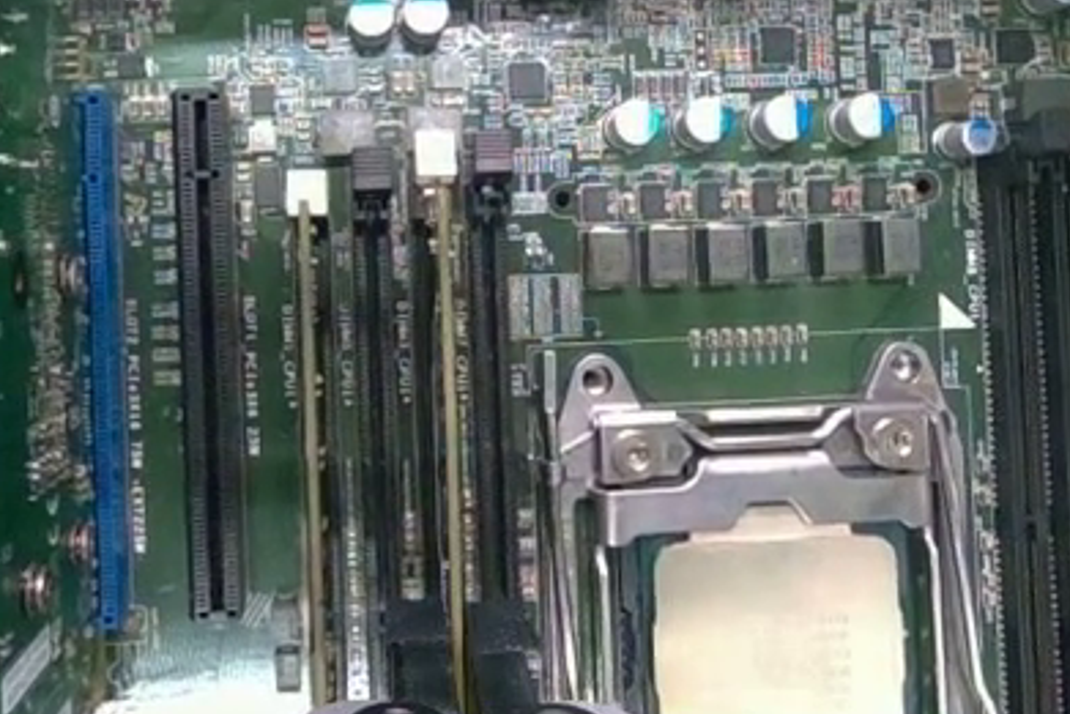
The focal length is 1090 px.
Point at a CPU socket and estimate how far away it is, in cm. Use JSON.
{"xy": [778, 616], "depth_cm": 18.5}
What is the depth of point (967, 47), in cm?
19.6
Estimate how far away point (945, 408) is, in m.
0.191
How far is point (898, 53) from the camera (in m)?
0.196
